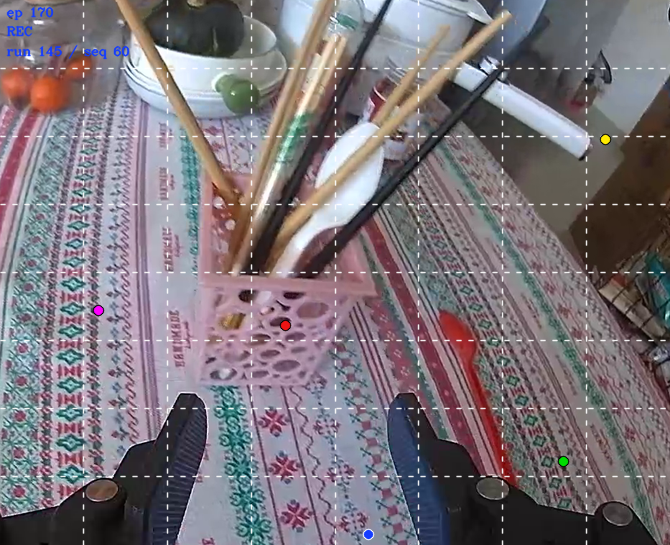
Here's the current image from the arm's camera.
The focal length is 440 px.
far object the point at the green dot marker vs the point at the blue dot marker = the point at the green dot marker
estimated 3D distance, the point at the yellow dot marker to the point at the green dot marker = 2807 mm
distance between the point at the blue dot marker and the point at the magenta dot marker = 216 mm
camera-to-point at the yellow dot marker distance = 2375 mm
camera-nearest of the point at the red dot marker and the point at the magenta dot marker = the point at the red dot marker
